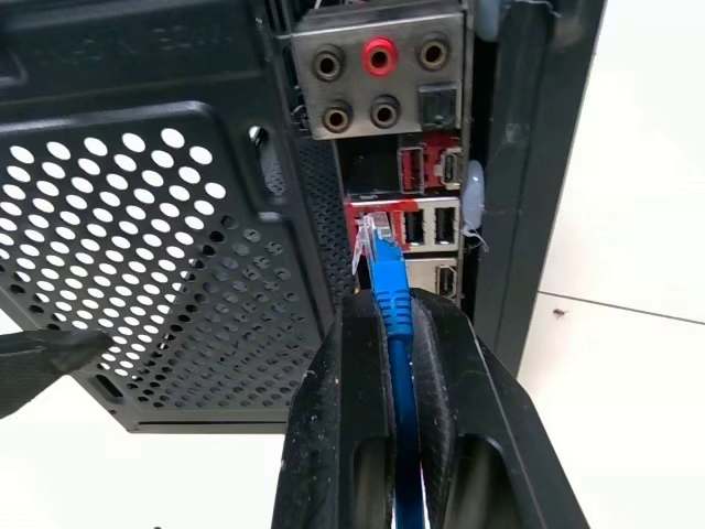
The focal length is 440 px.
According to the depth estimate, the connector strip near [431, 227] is 5.1 inches from the camera.
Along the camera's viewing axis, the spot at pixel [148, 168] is 4.5 inches out.
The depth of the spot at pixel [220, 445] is 8.5 inches.
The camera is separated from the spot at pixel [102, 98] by 4.0 inches.
